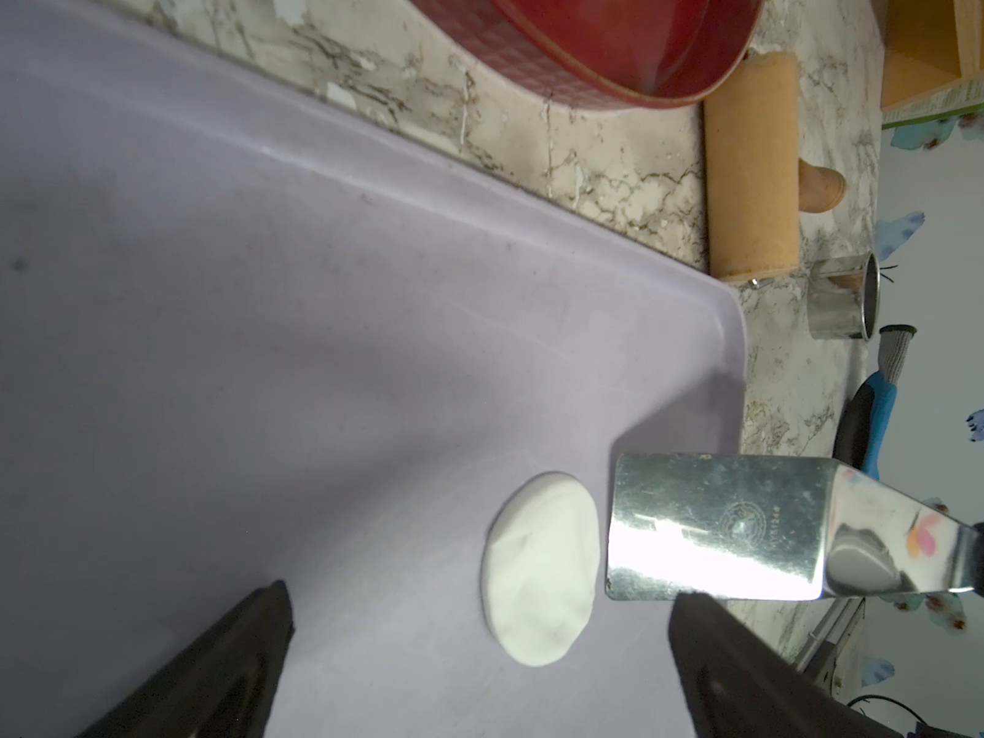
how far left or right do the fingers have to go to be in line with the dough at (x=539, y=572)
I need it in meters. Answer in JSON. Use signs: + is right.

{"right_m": 0.023}

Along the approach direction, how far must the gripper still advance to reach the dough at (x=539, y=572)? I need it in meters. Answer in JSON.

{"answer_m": 0.044}

